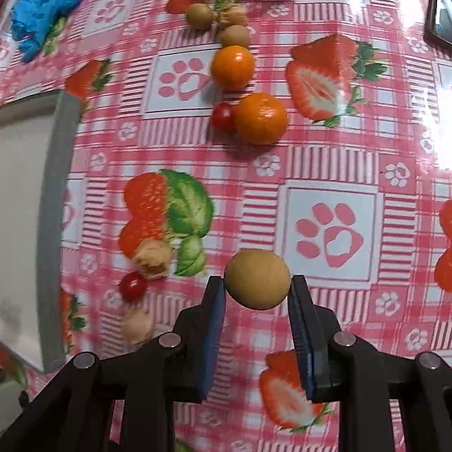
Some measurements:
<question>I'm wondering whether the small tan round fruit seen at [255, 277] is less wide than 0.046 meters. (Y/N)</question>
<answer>Y</answer>
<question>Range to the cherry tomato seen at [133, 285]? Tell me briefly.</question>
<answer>Approximately 0.208 meters.</answer>
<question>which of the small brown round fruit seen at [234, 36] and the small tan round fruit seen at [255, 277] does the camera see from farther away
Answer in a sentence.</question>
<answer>The farther one is the small brown round fruit.</answer>
